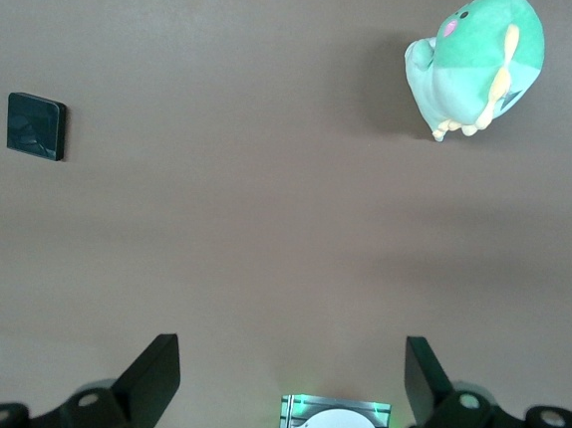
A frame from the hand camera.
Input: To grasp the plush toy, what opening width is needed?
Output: 0.109 metres
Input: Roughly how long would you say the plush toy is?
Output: 0.172 metres
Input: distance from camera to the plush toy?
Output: 0.370 metres
